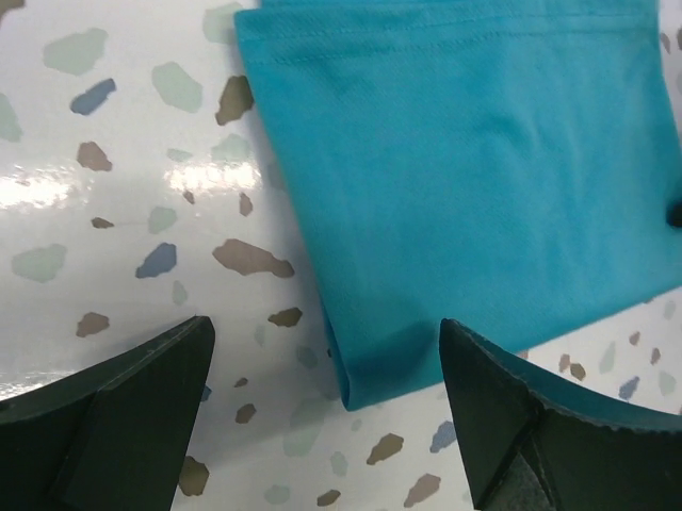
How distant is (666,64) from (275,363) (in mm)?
290

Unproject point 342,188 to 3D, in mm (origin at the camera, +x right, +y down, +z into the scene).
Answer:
(-2, -27, 161)

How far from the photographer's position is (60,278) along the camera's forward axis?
0.13 meters

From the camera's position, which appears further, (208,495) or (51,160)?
(208,495)

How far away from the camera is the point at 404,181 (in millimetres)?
171

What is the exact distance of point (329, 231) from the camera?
158 mm

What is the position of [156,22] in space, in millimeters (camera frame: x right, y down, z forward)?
(-66, -82, 142)

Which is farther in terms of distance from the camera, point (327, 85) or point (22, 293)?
point (327, 85)

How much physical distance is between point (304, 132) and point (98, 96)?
0.07 meters

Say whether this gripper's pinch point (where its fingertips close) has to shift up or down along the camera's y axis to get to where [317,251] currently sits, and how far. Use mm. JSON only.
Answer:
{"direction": "up", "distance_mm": 27}

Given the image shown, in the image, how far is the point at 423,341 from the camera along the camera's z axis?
169 millimetres

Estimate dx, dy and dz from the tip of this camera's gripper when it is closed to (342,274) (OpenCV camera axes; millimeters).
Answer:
(6, -19, 10)

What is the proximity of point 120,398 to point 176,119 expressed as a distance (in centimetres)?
9.9

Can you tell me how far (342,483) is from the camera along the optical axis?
17.5 cm

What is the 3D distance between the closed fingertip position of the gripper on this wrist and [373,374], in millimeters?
30

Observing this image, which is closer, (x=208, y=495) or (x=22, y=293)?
(x=22, y=293)

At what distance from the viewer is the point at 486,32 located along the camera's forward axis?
18.7 cm

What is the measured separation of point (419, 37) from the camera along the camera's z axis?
17.4cm

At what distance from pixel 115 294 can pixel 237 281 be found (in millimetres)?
41

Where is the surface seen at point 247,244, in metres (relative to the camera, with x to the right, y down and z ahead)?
(-0.038, -0.006, 0.157)

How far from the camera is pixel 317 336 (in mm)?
169

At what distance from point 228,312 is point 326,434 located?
66 millimetres

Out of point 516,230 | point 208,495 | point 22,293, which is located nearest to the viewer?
point 22,293

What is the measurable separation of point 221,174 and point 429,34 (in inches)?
4.21

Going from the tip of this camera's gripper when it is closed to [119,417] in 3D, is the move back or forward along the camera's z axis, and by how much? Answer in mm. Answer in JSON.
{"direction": "back", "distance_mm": 62}

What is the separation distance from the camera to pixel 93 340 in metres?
0.14

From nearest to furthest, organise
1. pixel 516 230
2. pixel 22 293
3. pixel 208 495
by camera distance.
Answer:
pixel 22 293 → pixel 208 495 → pixel 516 230
